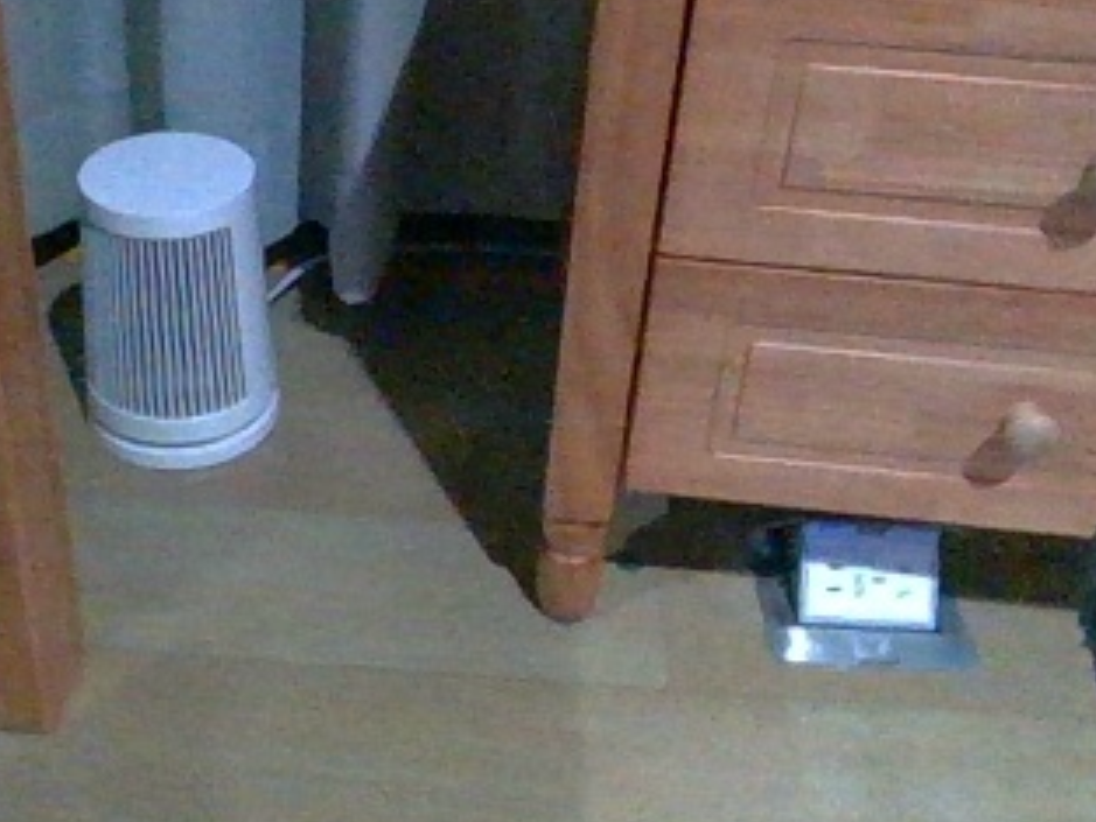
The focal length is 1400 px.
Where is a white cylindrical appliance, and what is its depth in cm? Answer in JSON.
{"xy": [169, 299], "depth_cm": 86.6}
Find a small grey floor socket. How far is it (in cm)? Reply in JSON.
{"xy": [870, 585], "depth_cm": 80.9}
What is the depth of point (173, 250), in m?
0.846
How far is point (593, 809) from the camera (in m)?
0.719
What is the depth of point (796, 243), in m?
0.653
